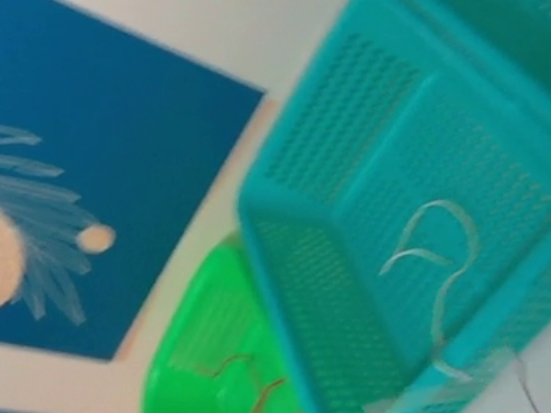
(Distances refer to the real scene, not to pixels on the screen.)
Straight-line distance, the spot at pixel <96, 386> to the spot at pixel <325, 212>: 0.40 m.
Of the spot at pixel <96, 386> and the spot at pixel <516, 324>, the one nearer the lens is the spot at pixel <516, 324>.
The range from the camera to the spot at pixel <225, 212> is 0.70 m.
